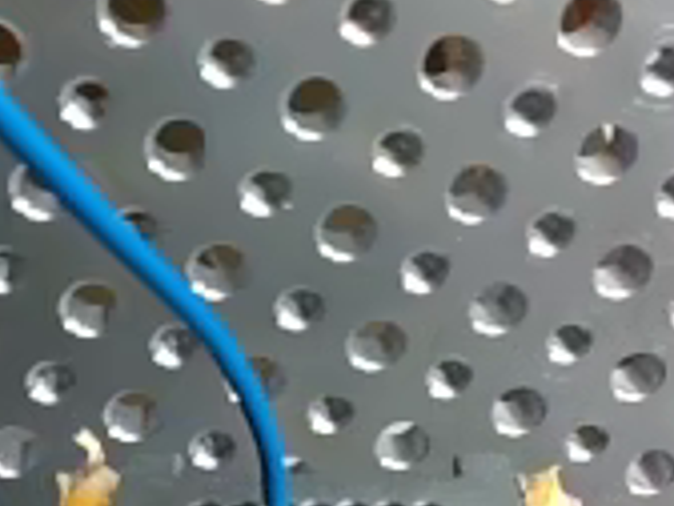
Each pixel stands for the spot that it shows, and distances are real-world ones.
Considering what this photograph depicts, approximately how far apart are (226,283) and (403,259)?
0.03 metres

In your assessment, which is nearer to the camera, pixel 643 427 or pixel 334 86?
pixel 334 86

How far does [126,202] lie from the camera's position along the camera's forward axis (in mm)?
175

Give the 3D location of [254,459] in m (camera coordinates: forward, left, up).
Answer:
(0.196, 0.014, -0.034)

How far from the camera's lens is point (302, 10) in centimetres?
16.8

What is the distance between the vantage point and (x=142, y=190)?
0.17 metres

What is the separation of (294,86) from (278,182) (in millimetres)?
16

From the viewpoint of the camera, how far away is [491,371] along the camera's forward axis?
19.6cm

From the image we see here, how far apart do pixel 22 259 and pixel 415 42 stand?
0.215 ft

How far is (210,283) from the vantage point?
0.18 metres

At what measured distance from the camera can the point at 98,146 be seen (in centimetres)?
17.2

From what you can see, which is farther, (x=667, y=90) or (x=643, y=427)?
(x=643, y=427)

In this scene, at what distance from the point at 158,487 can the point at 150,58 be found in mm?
69

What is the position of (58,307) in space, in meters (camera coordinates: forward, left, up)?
(0.180, 0.042, -0.008)

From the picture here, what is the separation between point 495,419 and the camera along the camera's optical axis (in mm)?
201

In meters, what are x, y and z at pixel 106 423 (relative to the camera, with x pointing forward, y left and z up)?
(0.190, 0.037, -0.027)

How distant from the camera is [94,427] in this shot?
189 mm

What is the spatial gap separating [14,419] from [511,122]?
0.291 ft

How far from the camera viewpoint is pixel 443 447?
201mm

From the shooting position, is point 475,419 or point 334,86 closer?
point 334,86

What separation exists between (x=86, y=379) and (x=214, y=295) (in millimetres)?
24
